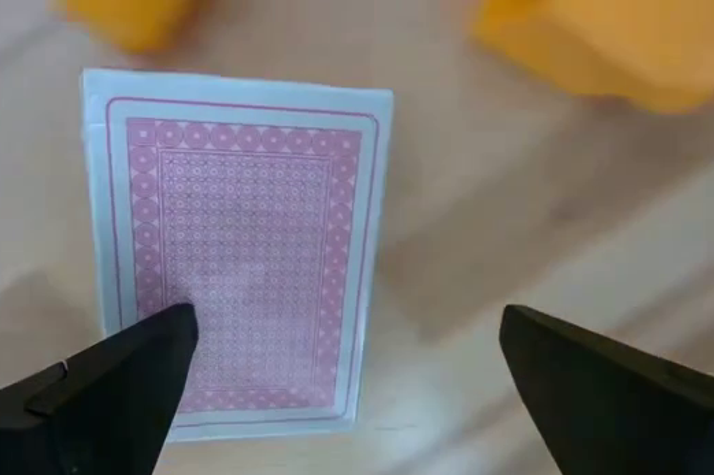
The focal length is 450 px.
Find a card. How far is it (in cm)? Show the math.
Pixel: (236, 166)
Opposite edges: (96, 252), (372, 268)
Apparent size = √((372 - 96)² + (268 - 252)²) = 276 px
Actual size ≈ 7.1 cm
Distance from the camera = focal length · actual size / apparent size = 450 · 7.1 / 276 = 11.6 cm
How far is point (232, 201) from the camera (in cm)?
10.8
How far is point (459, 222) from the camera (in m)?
0.131
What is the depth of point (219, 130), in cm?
10.2
